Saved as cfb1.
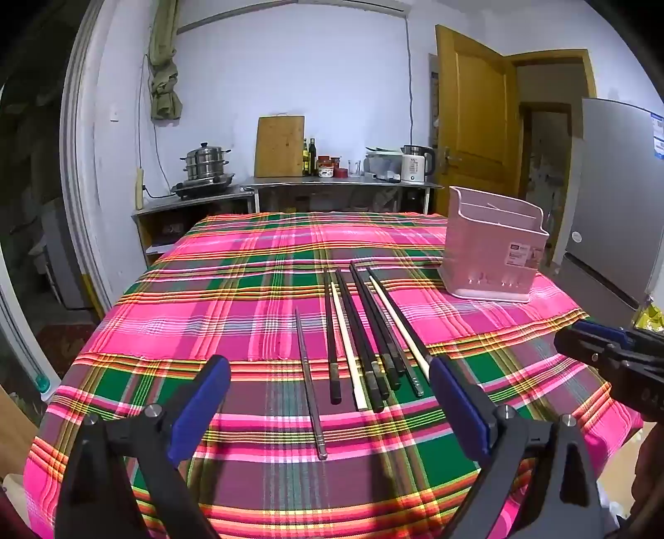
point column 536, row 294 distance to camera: 31.1 cm.
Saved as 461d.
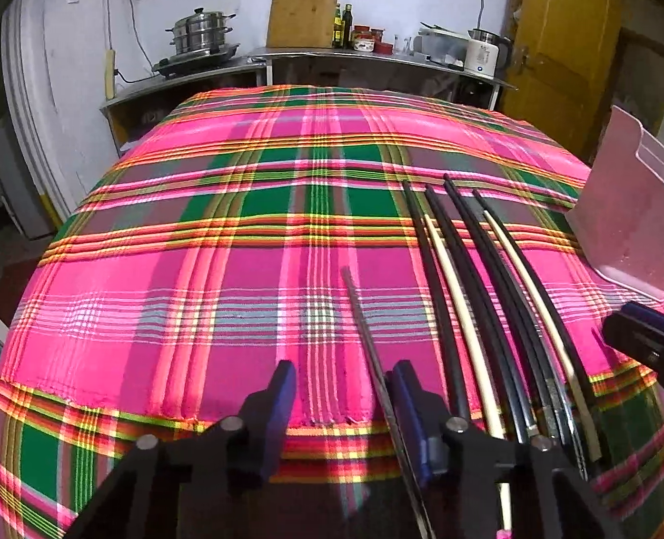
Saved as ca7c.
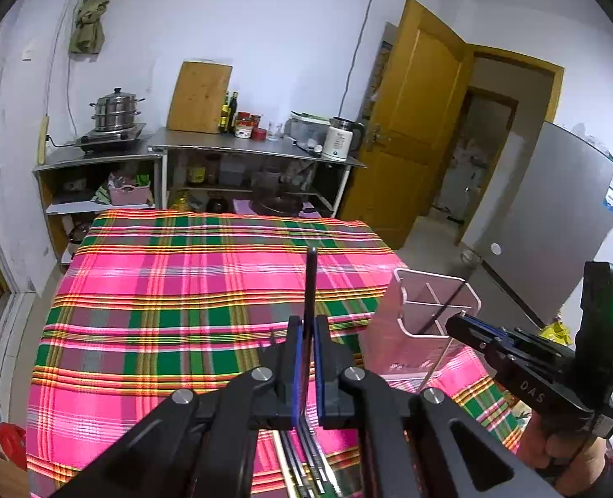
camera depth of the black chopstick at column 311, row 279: 11.5 cm.
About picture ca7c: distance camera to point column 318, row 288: 47.4 cm.
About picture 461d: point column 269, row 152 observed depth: 26.2 cm.
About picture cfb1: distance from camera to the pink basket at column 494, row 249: 27.9 cm.
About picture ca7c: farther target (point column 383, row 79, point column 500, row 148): Point column 500, row 148.
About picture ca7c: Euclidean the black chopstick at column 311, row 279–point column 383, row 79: 160.0 cm.
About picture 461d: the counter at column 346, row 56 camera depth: 92.1 cm.
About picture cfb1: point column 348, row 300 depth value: 30.9 cm.
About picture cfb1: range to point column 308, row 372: 21.2 cm.
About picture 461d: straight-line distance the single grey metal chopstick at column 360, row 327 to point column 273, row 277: 5.5 cm.
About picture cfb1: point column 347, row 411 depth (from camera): 17.7 cm.
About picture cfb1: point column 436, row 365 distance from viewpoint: 10.0 cm.
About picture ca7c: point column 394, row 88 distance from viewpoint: 129.4 cm.
